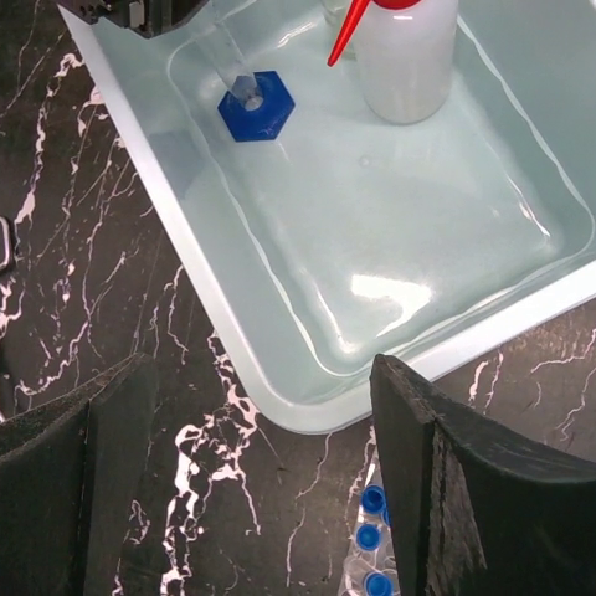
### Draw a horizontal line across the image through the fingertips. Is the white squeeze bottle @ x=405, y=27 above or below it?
above

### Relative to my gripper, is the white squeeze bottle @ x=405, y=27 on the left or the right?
right

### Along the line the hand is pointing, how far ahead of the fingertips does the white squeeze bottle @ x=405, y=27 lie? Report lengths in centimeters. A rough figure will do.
around 20 cm

